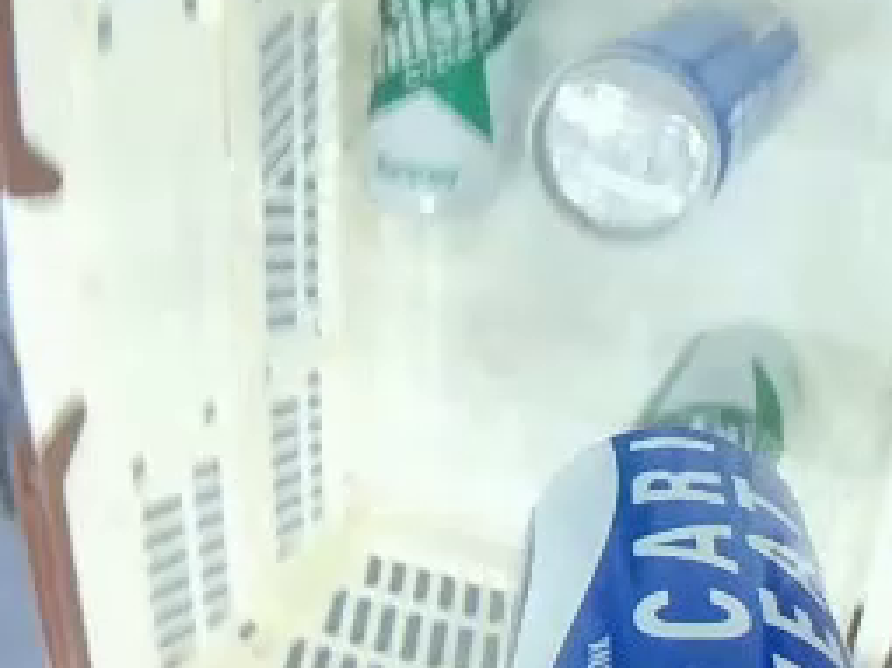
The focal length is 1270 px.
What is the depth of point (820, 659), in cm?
14.8
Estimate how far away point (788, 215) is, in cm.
45.2
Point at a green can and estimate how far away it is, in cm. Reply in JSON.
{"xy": [456, 89], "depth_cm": 41.7}
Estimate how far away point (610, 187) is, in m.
0.330
